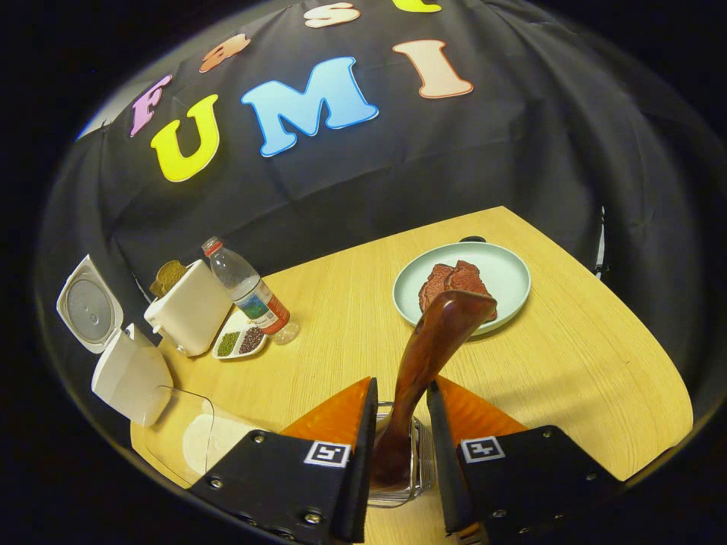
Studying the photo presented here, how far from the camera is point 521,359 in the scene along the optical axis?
0.669 feet

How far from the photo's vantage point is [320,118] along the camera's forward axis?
549 millimetres

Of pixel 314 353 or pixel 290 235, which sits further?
pixel 290 235

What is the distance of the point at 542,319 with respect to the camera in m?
0.23

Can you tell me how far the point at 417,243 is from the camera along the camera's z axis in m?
0.52

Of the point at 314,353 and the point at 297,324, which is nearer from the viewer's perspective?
the point at 314,353

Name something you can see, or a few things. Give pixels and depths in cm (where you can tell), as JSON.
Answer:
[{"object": "water bottle", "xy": [249, 291]}, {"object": "table", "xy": [592, 356], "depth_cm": 15.3}, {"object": "wooden spoon", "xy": [433, 356], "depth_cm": 9.2}, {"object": "rice cooker", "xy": [130, 375]}, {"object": "white toaster", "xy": [189, 306], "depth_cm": 46.0}, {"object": "pale green plate", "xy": [509, 276], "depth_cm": 30.8}]

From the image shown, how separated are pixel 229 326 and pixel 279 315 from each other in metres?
0.23

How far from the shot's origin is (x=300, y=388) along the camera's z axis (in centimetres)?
29.9

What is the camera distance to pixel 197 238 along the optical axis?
0.77 meters

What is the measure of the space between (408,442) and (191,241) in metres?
1.01

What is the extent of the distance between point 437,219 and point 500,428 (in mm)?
671

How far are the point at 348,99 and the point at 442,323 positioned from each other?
0.71 meters

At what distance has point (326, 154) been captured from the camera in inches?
23.98

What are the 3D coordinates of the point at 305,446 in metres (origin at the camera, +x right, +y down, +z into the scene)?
(-0.024, 0.069, 0.063)

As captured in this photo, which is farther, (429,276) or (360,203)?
(360,203)

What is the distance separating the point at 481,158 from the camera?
1.815 feet

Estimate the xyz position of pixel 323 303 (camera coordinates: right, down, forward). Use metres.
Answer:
(-0.076, 0.065, 0.458)
